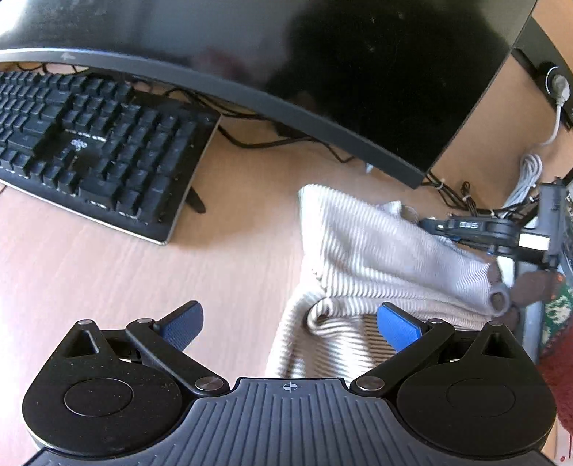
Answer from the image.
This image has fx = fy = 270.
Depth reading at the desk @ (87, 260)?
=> 16.2 cm
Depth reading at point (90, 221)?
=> 17.9 cm
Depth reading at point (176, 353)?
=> 7.2 cm
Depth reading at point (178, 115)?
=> 20.6 cm
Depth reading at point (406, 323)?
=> 10.4 cm
